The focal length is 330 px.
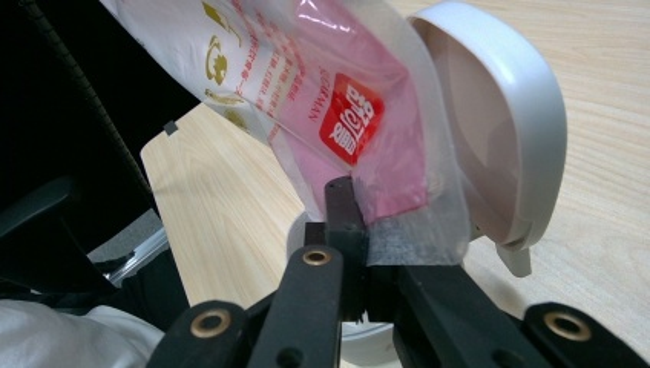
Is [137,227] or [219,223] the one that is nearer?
[219,223]

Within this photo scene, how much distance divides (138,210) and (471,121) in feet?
4.810

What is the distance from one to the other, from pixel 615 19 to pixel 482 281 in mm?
303

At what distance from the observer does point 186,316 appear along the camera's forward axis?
0.056 m

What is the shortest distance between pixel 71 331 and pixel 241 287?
161 millimetres

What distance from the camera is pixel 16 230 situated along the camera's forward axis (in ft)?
1.353

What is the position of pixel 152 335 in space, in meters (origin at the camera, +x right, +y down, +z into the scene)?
(-0.189, 0.167, 0.364)

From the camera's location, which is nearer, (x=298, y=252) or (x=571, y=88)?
(x=298, y=252)

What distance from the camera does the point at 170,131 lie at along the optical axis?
57.2cm

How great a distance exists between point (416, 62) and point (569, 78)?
0.306 meters

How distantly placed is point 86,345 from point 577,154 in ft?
1.446

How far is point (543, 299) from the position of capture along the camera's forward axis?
198 mm

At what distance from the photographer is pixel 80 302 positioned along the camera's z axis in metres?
0.438

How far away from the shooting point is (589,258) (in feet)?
0.661

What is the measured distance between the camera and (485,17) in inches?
3.45

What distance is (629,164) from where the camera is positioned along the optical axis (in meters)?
0.227

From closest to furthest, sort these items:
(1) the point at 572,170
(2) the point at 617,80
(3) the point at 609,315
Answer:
(3) the point at 609,315 < (1) the point at 572,170 < (2) the point at 617,80

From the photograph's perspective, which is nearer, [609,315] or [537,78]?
[537,78]

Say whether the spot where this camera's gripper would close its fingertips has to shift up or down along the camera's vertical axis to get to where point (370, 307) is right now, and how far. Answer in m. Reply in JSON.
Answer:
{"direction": "down", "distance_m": 0.023}

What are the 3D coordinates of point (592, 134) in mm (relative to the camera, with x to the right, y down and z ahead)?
(205, -38, 253)

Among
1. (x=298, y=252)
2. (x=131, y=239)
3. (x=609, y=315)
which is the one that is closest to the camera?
(x=298, y=252)

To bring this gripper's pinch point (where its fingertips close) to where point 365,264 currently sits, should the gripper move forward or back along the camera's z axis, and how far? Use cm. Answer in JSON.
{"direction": "back", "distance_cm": 3.4}

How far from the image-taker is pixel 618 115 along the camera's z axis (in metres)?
0.254

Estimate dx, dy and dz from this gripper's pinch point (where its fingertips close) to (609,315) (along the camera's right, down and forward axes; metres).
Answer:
(0.147, 0.065, 0.069)

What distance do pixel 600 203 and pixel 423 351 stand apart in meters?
0.226

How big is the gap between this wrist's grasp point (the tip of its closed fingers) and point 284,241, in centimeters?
20.6

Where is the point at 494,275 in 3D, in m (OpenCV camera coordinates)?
(0.111, 0.060, 0.217)
